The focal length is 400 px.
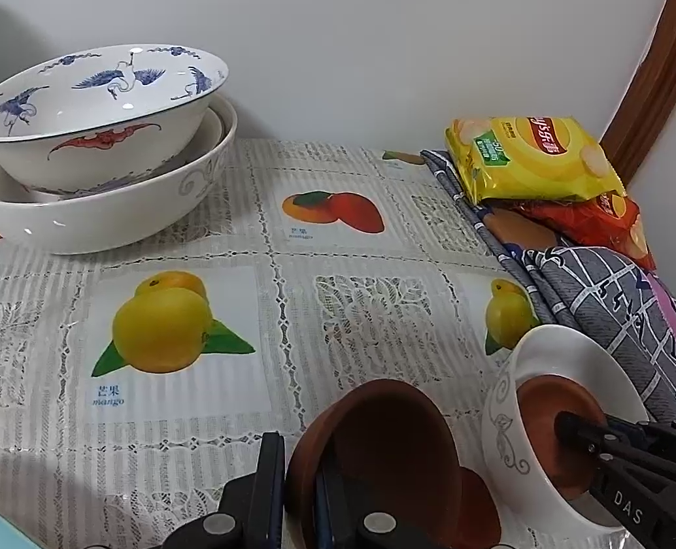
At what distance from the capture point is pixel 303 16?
313 millimetres

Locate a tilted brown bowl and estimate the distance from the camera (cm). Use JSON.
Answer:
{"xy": [387, 465], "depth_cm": 12.7}

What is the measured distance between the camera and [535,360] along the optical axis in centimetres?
20.8

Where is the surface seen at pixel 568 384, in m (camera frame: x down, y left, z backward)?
(0.058, -0.138, -0.203)

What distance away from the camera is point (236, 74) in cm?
33.5

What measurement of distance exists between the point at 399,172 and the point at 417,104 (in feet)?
0.302

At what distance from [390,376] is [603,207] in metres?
0.350

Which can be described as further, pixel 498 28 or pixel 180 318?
pixel 498 28

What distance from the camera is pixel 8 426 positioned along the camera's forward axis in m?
0.137

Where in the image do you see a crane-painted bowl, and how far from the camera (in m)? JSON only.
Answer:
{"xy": [93, 112], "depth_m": 0.267}

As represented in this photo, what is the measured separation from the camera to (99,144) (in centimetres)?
17.0

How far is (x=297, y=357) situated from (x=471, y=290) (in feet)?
0.477

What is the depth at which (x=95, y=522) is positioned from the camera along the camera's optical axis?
12.5 centimetres

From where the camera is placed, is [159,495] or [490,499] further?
[490,499]

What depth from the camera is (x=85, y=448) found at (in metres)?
0.146

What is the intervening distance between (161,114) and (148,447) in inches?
6.48

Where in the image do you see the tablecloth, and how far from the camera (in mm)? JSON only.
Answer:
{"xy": [184, 445], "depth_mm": 163}

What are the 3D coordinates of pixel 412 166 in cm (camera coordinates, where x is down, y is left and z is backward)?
(-11.8, -8.0, -41.8)

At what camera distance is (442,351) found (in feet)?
0.811

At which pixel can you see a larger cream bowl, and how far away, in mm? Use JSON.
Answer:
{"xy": [93, 216], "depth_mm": 177}

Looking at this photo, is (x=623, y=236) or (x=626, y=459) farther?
(x=623, y=236)
